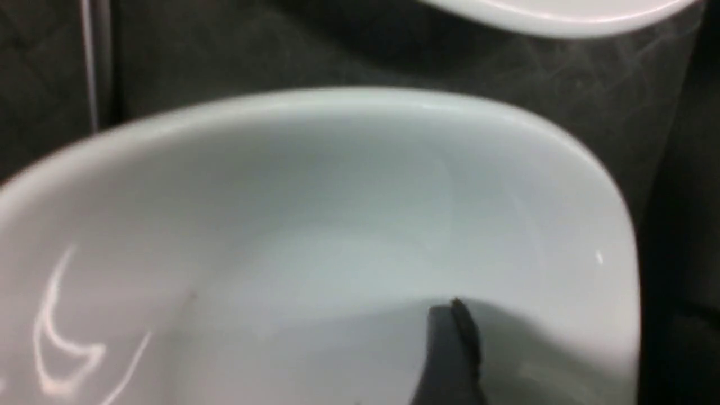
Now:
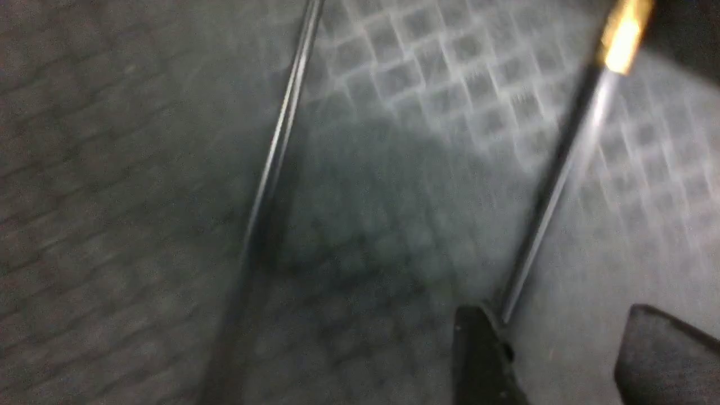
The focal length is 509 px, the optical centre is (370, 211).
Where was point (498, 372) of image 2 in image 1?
on the gripper
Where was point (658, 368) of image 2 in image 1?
on the gripper
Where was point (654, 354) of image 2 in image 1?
on the gripper
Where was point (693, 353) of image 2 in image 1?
on the gripper
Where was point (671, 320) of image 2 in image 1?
on the gripper
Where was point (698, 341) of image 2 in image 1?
on the gripper
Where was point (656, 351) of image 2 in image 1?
on the gripper
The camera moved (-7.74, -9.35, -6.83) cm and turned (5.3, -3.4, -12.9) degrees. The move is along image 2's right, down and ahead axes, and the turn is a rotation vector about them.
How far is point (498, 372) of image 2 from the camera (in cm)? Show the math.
Same point in image 1: it moves with the camera, so can't triangulate
Estimated depth ≈ 8.7 cm
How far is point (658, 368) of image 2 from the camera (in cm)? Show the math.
Same point in image 1: it moves with the camera, so can't triangulate
Estimated depth ≈ 9.6 cm
